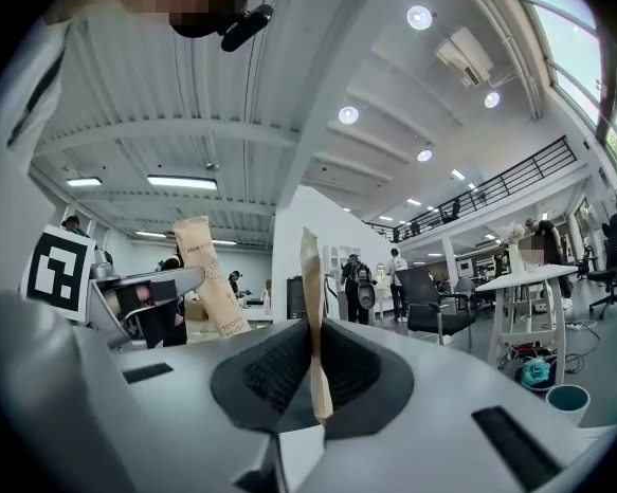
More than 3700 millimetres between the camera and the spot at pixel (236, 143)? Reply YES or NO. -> NO
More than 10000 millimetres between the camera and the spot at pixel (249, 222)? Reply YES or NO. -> NO
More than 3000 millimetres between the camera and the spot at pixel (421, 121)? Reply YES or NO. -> YES
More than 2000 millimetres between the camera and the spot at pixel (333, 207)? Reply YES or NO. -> YES
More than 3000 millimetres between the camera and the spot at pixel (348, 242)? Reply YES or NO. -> YES
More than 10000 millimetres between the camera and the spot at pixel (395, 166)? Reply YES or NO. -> NO
